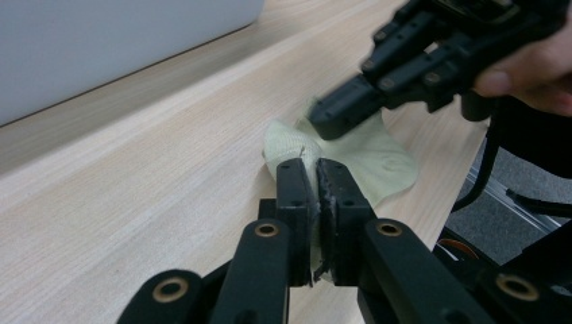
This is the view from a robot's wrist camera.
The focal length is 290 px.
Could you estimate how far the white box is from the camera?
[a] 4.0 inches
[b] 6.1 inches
b
